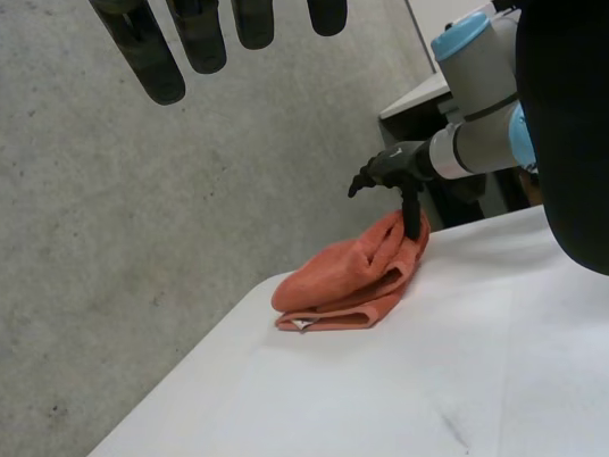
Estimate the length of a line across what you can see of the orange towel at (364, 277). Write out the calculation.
Physical size ~ 24.8 cm
Opposite edges: (276, 326), (425, 245)
Size in pixels = sqrt((425 - 276)**2 + (326 - 245)**2) = 170 px
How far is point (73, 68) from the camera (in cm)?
72.1
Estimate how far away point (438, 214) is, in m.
1.958
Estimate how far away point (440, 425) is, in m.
0.363
